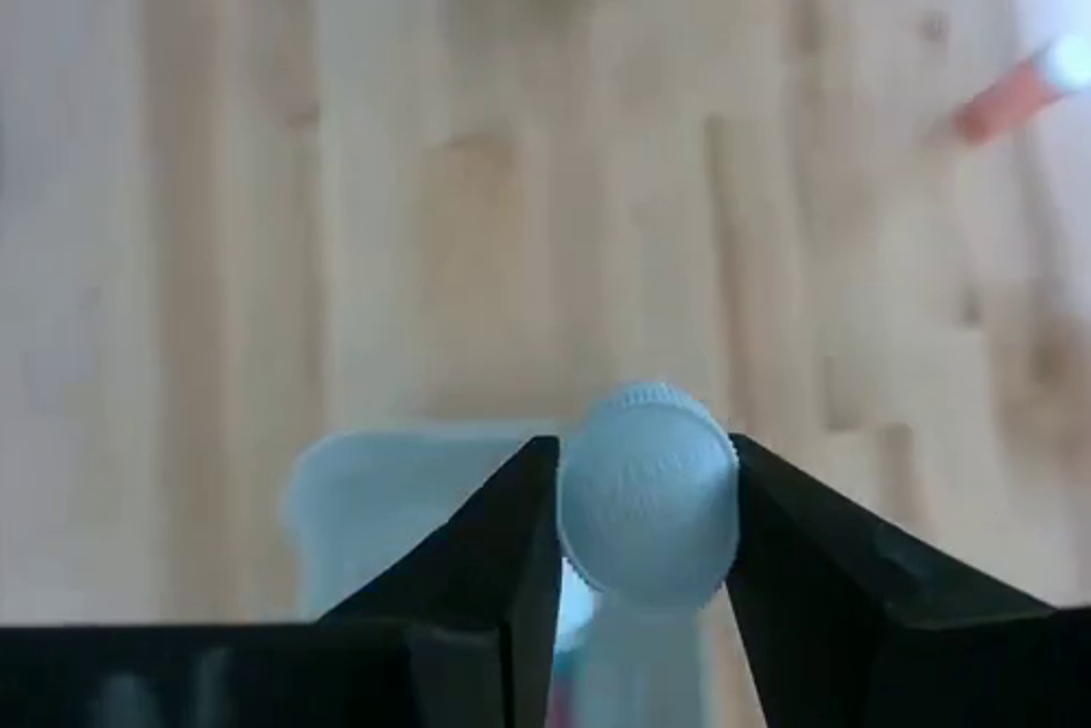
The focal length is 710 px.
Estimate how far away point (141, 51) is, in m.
0.310
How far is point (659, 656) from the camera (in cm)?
30.4
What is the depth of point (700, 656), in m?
0.307
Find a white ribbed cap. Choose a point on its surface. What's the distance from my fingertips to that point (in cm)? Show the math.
Where the fingertips would meet: at (655, 473), depth ≈ 10.9 cm
White ribbed cap: at (648, 462), depth ≈ 8.9 cm
Ahead = object depth − fingertip depth = 8.9 − 10.9 = -2.0 cm
Right of the fingertips ≈ -0.3 cm
Down from the fingertips ≈ -0.5 cm
Total distance = √(ahead² + right² + down²) = √((-2.0)² + (-0.3)² + (-0.5)²) = 2.1 cm
